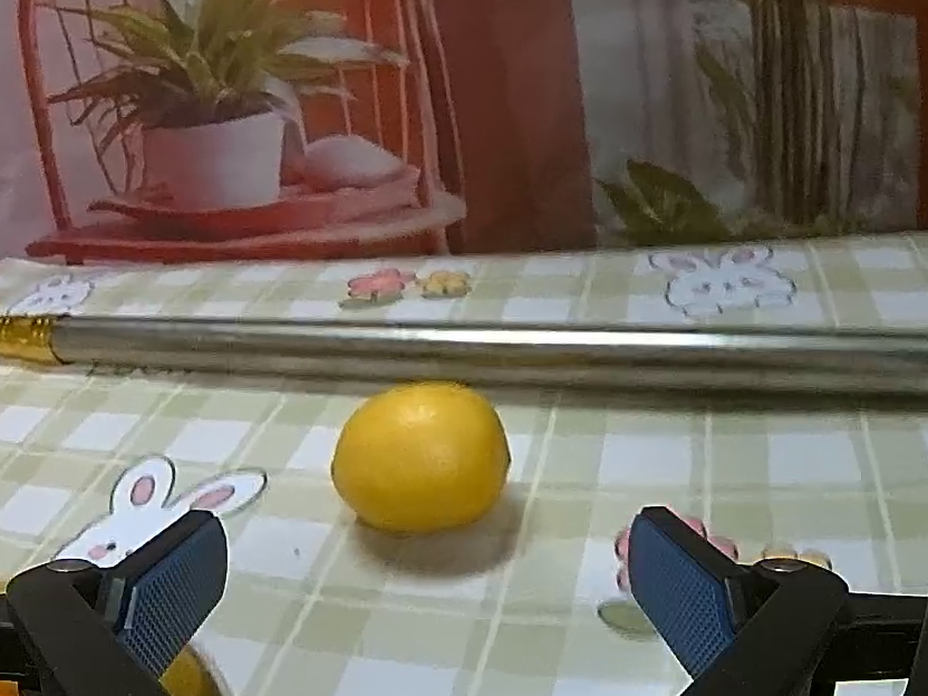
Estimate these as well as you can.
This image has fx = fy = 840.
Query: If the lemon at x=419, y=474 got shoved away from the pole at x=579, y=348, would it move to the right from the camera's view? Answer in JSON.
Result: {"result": "no"}
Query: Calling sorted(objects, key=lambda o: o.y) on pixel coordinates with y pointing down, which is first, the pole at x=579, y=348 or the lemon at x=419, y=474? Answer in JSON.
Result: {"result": "the pole"}
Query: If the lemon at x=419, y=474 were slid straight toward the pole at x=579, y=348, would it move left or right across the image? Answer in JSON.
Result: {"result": "right"}
